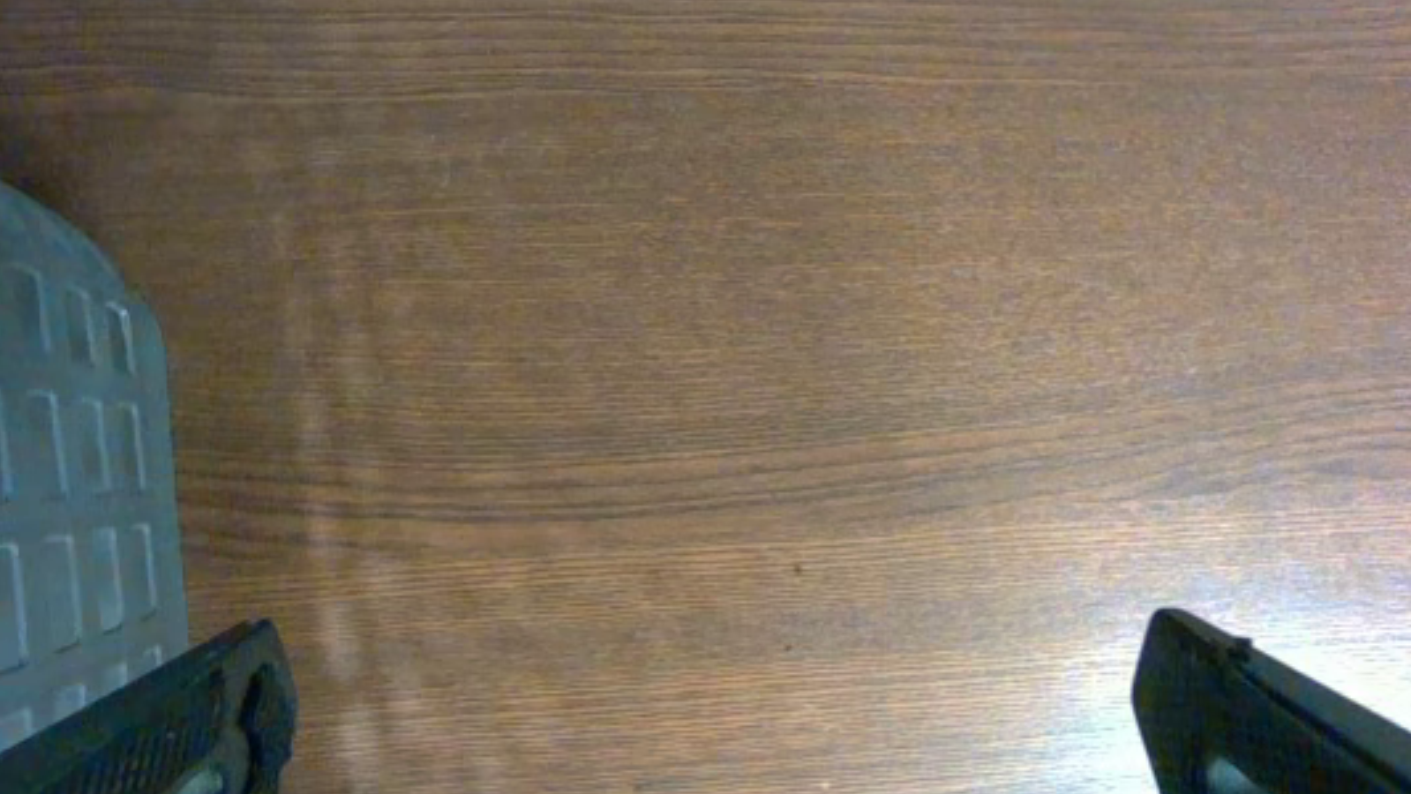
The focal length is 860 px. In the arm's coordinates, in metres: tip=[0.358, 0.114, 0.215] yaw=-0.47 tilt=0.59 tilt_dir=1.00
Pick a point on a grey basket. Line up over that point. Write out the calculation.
Grey basket: pixel (25, 554)
Spot straight below the gripper: (677, 531)
Offset right in the picture ≈ -0.166 m
Offset up in the picture ≈ 0.000 m
Picture right, in the arm's axes = (cos(yaw), sin(yaw)) = (cos(-0.47), sin(-0.47)) = (0.892, -0.453)
Picture up, in the arm's axes = (-sin(yaw), cos(yaw)) = (0.453, 0.892)
Move = offset right * picture right + offset up * picture up = -0.166 * (0.892, -0.453) + 0.000 * (0.453, 0.892) = (-0.148, 0.075) m
Goal = tip + move = (0.358, 0.114) + (-0.148, 0.075) = (0.210, 0.189) m
Distance to move = sqrt((-0.148)^2 + 0.075^2) = 0.166 m
Lined up already (within 0.02 m)? 0.166 >= 0.02, so no
